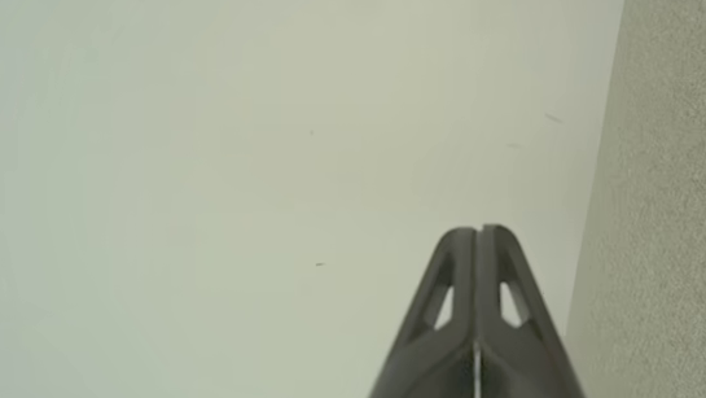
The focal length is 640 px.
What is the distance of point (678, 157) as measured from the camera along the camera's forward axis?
0.953 ft

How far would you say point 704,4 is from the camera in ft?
0.893

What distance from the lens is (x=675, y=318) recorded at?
0.281 meters

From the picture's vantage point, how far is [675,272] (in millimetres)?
284
